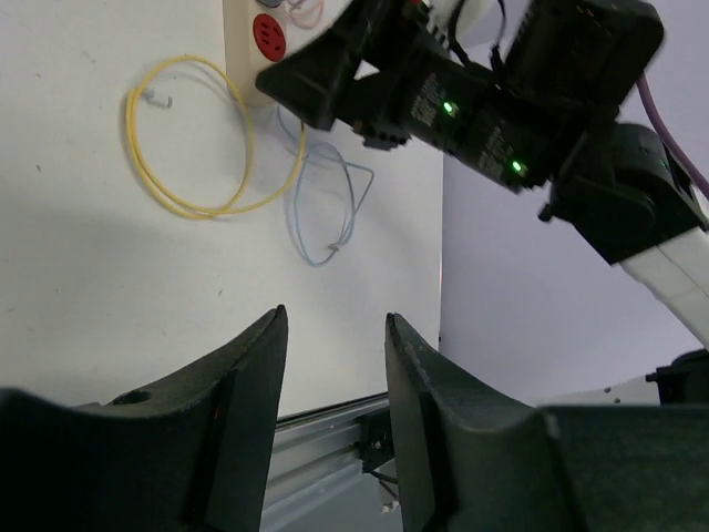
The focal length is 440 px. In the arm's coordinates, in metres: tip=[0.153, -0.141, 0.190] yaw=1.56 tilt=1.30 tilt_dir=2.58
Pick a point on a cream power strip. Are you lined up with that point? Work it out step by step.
Cream power strip: at (255, 27)
Where the gripper would land if it went straight down: (45, 311)
Error right in the picture ~ 0.120 m
Error up in the picture ~ 0.226 m
Picture right, in the arm's axes = (cos(yaw), sin(yaw)) = (cos(1.56), sin(1.56)) = (0.011, 1.000)
Picture up, in the arm's axes = (-sin(yaw), cos(yaw)) = (-1.000, 0.011)
Move = error right * picture right + error up * picture up = 0.120 * (0.011, 1.000) + 0.226 * (-1.000, 0.011) = (-0.225, 0.122) m
Goal = tip + move = (0.153, -0.141) + (-0.225, 0.122) = (-0.072, -0.019) m
Distance to move = sqrt((-0.225)**2 + 0.122**2) = 0.256 m
Lined up (within 0.02 m)? 0.256 >= 0.02, so no
